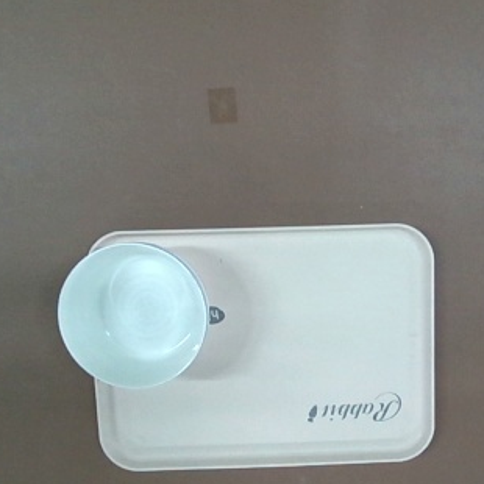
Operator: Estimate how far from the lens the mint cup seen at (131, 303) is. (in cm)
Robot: About 53.0 cm
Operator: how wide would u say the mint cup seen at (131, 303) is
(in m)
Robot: About 0.120 m
